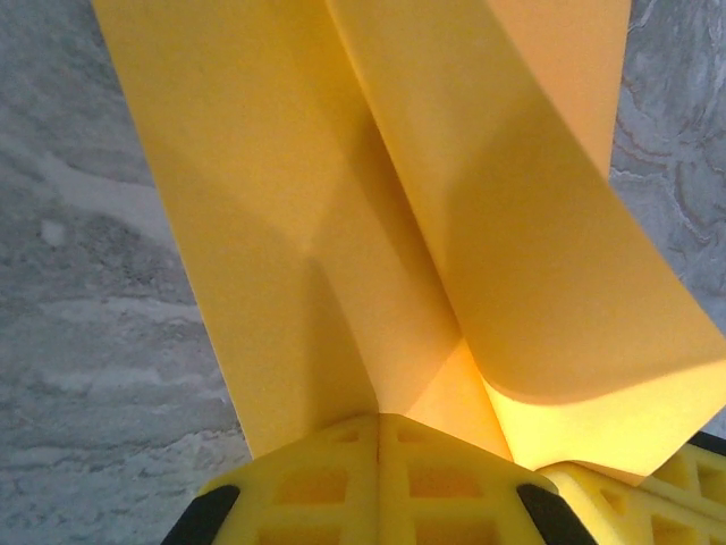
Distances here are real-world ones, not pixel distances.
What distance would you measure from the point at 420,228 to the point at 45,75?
57 mm

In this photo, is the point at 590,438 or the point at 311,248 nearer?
the point at 311,248

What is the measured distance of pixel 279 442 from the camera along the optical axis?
0.253 feet

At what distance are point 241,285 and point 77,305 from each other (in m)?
0.021

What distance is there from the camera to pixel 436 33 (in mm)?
65

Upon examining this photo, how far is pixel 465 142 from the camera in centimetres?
7.3

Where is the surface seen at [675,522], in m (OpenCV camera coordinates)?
(0.074, 0.060, 0.106)

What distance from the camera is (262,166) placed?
0.061 metres

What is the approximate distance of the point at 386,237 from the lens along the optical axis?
0.077 m

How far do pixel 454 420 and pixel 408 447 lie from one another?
0.106 feet

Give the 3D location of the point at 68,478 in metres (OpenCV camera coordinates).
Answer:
(-0.042, 0.029, 0.061)

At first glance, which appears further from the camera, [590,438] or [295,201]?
[590,438]

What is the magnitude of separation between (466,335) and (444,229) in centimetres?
2.7

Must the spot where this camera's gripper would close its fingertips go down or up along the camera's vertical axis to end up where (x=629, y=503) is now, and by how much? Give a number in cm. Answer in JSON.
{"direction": "down", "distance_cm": 2.1}

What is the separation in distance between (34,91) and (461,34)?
5.5 cm

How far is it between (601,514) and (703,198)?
0.363 feet

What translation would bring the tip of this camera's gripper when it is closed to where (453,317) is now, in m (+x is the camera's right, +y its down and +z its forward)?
(0.016, -0.026, 0.001)

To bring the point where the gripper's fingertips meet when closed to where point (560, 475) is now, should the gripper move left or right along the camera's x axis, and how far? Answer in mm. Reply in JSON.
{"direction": "right", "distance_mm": 49}

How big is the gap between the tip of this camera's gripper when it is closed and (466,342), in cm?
2.9

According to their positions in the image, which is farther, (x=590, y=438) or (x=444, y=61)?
(x=590, y=438)

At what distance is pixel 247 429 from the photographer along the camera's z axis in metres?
0.075

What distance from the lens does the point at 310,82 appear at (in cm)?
6.2

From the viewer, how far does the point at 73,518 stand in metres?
0.063

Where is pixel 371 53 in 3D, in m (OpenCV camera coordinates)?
(0.000, -0.032, 0.065)

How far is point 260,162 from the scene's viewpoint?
6.1 cm
